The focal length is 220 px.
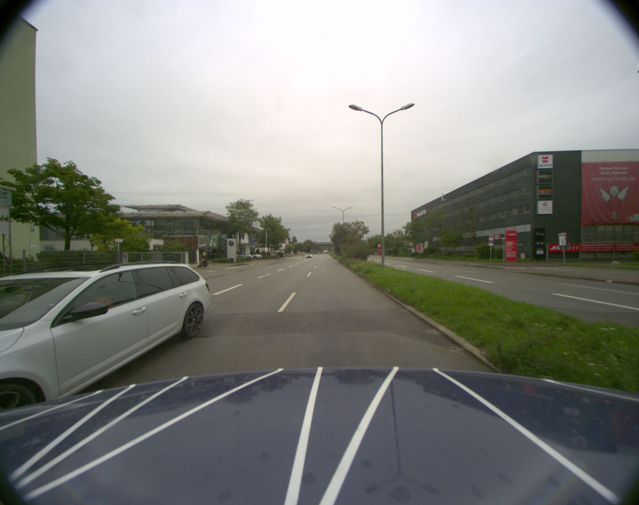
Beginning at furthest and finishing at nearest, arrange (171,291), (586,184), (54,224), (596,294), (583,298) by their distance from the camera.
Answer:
1. (586,184)
2. (54,224)
3. (596,294)
4. (583,298)
5. (171,291)

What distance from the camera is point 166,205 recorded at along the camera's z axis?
42.1 metres

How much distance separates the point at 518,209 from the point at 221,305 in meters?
35.0

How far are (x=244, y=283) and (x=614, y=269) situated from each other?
22.5 metres

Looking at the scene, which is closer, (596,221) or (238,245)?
(596,221)

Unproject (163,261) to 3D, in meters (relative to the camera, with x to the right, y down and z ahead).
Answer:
(-15.50, 0.59, 22.09)

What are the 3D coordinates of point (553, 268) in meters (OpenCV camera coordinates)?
(16.44, 0.94, 15.87)

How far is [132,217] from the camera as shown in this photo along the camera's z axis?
31906mm

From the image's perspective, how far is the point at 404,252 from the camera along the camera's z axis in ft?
189

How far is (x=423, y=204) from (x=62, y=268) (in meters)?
58.2

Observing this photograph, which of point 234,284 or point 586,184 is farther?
point 586,184

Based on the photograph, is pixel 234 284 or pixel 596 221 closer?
pixel 234 284

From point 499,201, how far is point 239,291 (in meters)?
35.4

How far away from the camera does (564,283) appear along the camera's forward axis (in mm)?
10353

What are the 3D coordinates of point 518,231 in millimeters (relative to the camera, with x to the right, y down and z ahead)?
(24132, -2799, 27374)

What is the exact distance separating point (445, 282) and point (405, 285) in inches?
64.0

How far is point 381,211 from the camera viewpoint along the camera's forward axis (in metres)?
13.8

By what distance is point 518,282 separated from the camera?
10.9m

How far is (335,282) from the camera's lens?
36.9ft

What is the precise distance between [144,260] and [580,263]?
37.8 m

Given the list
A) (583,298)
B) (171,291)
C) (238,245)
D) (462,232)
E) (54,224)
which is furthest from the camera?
(238,245)

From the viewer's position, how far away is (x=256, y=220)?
39.0 metres

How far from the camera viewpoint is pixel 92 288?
2.78 metres
